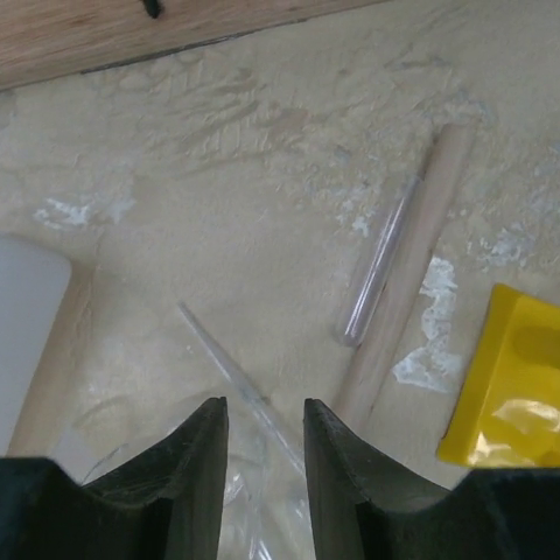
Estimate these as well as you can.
1. What is the forward (approach-axis) distance from the jaw tips to the wooden stick at (371, 362) (centimeters)?
~5.5cm
2. Relative to where the hand is now, is the wooden stick at (371, 362) left or right?
right
